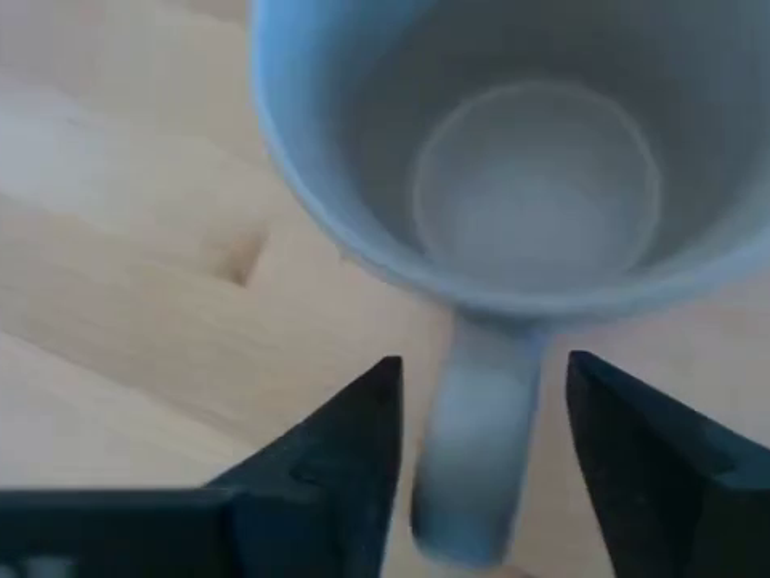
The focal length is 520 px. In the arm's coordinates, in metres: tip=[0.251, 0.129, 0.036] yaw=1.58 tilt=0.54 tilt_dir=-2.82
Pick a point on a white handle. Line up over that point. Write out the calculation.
White handle: at (472, 466)
Where the gripper would land: (488, 380)
Offset right in the image: about 0.000 m
Offset up in the image: about -0.013 m
Image right, in the arm's axes = (cos(yaw), sin(yaw)) = (cos(1.58), sin(1.58)) = (-0.009, 1.000)
Image up, in the arm's axes = (-sin(yaw), cos(yaw)) = (-1.000, -0.009)
Move = offset right * image right + offset up * image up = 0.000 * (-0.009, 1.000) + (-0.013) * (-1.000, -0.009) = (0.013, 0.000) m
Target = tip + move = (0.251, 0.129) + (0.013, 0.000) = (0.264, 0.129) m
Distance to move = sqrt(0.013^2 + 0.000^2) = 0.013 m
Lined up before moving (within 0.02 m)? 0.013 < 0.02, so yes
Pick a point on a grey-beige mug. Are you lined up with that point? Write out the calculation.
Grey-beige mug: at (560, 154)
Where the gripper would land: (488, 380)
Offset right in the image: about 0.019 m
Offset up in the image: about 0.067 m
Image right, in the arm's axes = (cos(yaw), sin(yaw)) = (cos(1.58), sin(1.58)) = (-0.009, 1.000)
Image up, in the arm's axes = (-sin(yaw), cos(yaw)) = (-1.000, -0.009)
Move = offset right * image right + offset up * image up = 0.019 * (-0.009, 1.000) + 0.067 * (-1.000, -0.009) = (-0.067, 0.018) m
Target = tip + move = (0.251, 0.129) + (-0.067, 0.018) = (0.184, 0.147) m
Distance to move = sqrt((-0.067)^2 + 0.018^2) = 0.069 m
Lined up (within 0.02 m)? 0.069 >= 0.02, so no
